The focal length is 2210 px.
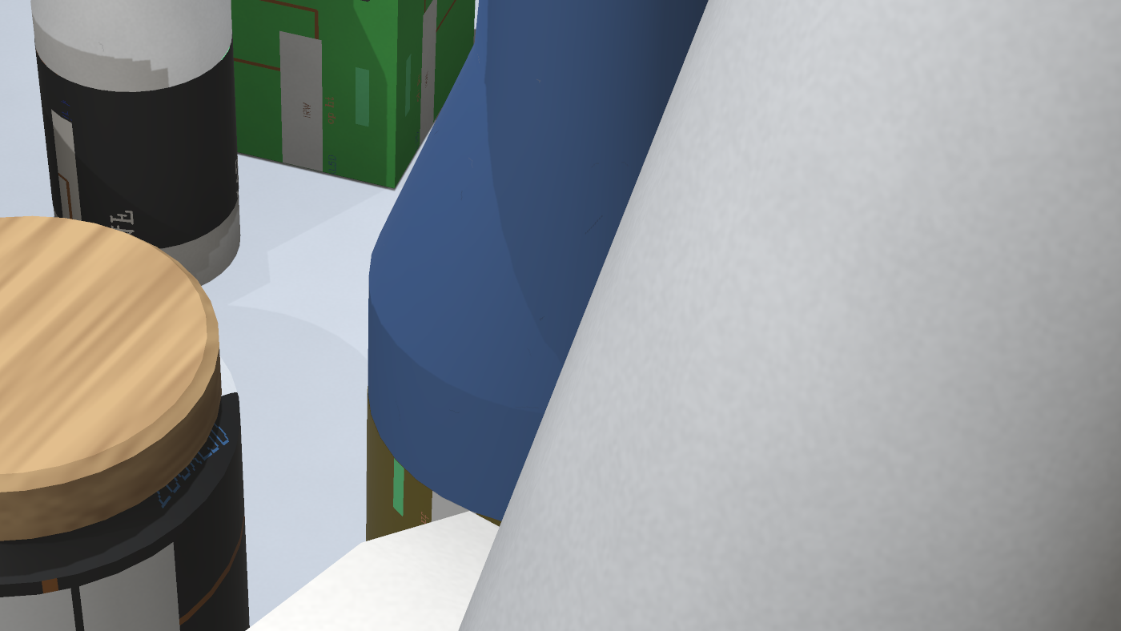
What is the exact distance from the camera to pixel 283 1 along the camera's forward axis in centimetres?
53.8

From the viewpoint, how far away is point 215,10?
19.40 inches

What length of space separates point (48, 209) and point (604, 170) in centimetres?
29.1

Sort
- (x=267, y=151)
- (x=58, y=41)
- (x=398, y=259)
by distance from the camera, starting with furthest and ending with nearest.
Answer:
(x=267, y=151), (x=58, y=41), (x=398, y=259)

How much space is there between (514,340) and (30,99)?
1.044 feet

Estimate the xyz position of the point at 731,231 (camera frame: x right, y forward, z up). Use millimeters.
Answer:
(12, 155, 6)

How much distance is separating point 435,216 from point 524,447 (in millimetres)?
35

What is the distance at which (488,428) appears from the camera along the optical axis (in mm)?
311

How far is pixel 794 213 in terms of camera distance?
0.495ft

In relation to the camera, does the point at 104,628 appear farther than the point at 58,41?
No

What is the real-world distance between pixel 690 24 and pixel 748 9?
0.132 metres

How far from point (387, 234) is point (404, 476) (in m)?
0.037

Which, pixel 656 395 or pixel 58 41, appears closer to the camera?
pixel 656 395

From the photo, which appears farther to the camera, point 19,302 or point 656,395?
point 19,302

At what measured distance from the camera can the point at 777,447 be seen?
15.3 cm

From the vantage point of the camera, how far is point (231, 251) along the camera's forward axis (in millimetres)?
538

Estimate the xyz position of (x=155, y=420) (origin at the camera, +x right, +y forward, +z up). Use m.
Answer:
(-0.066, 0.358, -0.017)

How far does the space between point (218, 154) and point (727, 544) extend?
14.72 inches

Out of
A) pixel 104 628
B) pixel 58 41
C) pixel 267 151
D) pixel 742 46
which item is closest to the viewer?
pixel 742 46

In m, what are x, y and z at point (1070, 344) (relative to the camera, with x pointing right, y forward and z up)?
(0.033, 0.145, -0.002)

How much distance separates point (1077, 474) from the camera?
14.8 cm

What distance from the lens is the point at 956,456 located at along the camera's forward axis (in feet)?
0.487

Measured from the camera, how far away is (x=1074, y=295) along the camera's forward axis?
0.472ft
